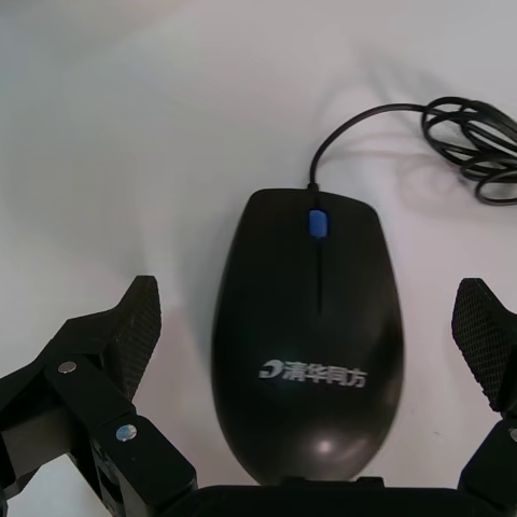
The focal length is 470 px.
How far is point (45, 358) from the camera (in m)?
0.10
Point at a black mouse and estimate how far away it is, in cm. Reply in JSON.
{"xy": [308, 320], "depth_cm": 15.6}
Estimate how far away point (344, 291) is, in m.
0.16
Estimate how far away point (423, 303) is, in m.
0.20
